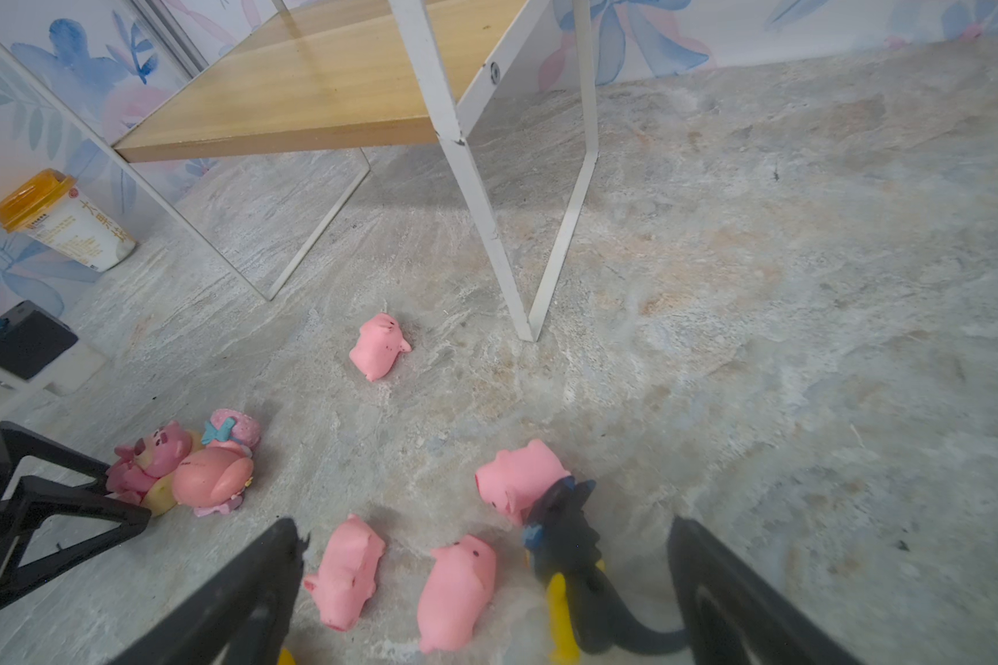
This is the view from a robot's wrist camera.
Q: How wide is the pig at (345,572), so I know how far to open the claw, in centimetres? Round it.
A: 3 centimetres
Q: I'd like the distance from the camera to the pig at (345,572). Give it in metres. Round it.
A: 0.20 metres
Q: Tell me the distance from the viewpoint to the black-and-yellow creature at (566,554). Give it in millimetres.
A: 165 millimetres
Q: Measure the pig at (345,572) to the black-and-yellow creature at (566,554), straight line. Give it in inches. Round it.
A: 5 inches
